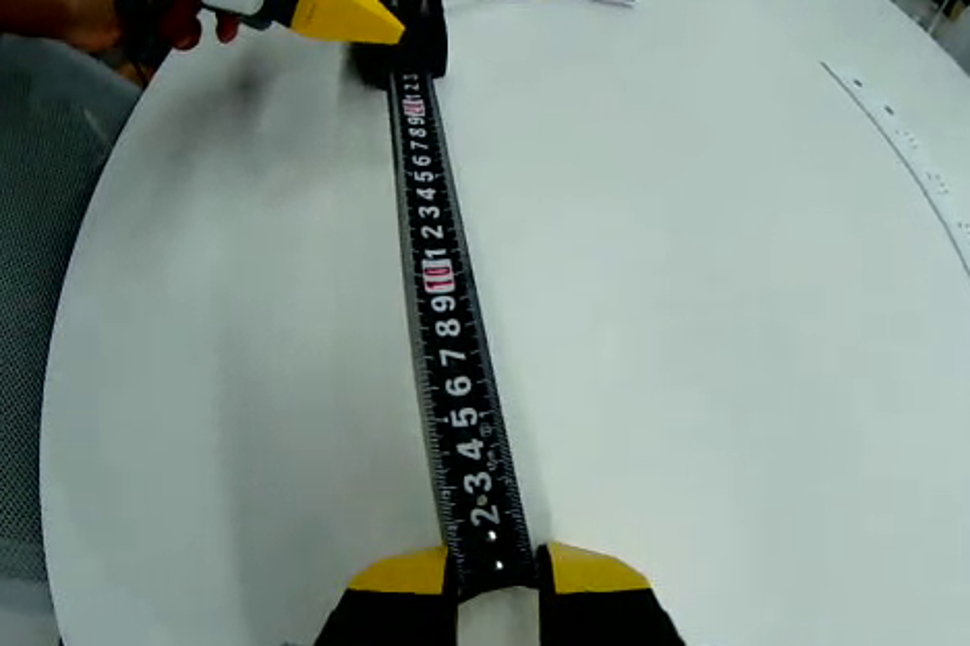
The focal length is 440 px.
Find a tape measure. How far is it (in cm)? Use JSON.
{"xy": [477, 493], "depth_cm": 11.1}
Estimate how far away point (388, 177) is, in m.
0.182
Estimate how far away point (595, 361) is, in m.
0.148
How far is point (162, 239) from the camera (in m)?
0.181
